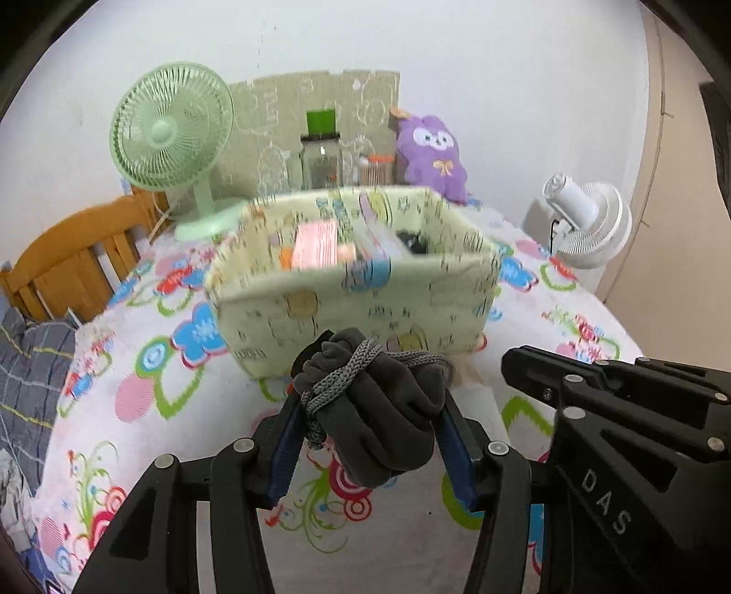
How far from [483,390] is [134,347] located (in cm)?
35.9

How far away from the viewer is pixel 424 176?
1.607ft

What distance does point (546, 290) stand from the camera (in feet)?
1.006

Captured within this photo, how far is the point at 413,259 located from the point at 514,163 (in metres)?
0.728

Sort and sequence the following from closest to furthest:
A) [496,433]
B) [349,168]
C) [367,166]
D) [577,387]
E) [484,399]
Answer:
1. [577,387]
2. [496,433]
3. [484,399]
4. [367,166]
5. [349,168]

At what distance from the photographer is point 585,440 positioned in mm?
47

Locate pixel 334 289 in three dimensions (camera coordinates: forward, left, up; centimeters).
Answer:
(16.1, 2.0, 1.7)

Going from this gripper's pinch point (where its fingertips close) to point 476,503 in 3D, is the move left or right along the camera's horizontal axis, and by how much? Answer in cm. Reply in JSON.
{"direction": "right", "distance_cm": 2.9}

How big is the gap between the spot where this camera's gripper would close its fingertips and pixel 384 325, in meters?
0.068

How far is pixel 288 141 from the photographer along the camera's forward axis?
50.6cm

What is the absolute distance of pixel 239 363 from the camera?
19.4cm

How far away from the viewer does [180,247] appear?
40.6cm

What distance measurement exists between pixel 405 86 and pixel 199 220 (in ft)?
1.711

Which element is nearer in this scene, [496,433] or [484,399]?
[496,433]

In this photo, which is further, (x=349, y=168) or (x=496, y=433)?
(x=349, y=168)

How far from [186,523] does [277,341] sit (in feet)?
0.447

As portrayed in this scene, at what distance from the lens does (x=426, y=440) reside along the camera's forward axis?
9.1cm

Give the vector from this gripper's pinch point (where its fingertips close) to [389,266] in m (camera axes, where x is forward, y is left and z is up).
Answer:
(0.026, -0.012, 0.065)

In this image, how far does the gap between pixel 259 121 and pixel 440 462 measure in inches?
25.84

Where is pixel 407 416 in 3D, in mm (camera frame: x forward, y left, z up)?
(94, -14, -34)

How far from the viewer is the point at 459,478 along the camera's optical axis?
72 millimetres

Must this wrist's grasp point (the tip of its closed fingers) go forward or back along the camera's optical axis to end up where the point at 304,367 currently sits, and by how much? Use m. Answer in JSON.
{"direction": "back", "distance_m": 0.030}

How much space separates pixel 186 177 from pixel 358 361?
43.9cm

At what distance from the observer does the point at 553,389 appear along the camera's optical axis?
0.296 feet

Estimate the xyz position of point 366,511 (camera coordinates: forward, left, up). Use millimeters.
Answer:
(144, 1, -117)

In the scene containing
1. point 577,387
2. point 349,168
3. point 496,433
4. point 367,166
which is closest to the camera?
point 577,387

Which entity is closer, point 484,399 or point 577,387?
point 577,387
